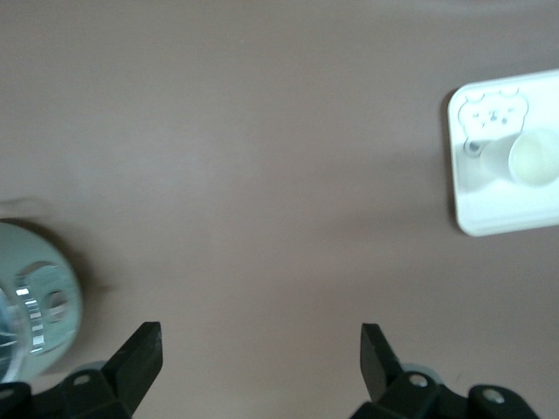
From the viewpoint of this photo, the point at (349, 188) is 51.3 cm away.
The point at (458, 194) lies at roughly 50.8 cm from the camera.
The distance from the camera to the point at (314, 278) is 53.3 cm.
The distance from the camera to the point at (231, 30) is 48.3 cm.
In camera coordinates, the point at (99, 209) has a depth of 52.2 cm.
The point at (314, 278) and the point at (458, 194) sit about 25.4 cm from each other.
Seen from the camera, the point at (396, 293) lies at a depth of 53.5 cm.
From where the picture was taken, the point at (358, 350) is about 54.9 cm away.
